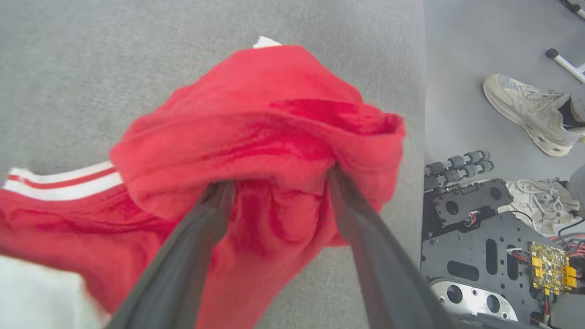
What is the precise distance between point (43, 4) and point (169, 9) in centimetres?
12.4

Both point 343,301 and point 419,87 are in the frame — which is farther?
point 419,87

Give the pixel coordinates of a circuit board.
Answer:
(550,269)

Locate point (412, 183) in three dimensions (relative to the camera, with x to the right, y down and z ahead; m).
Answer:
(0.106, 0.017, 0.207)

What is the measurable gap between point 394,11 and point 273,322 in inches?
12.78

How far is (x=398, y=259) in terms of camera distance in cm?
6.4

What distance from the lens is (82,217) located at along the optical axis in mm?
138

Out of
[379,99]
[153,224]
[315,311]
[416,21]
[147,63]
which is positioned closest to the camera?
[153,224]

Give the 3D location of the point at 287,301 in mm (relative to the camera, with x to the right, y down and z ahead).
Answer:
(-3, 89, 153)

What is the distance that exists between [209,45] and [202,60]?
1.8cm

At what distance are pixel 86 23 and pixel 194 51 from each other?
0.103 m

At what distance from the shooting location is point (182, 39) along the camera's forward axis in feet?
0.656

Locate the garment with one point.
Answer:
(254, 119)

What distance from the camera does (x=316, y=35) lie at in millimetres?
227

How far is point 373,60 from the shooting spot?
9.23 inches

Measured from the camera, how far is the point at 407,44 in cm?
24.9

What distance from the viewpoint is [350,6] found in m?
0.248

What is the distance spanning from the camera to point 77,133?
15.9cm

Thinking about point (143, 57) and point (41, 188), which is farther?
point (143, 57)
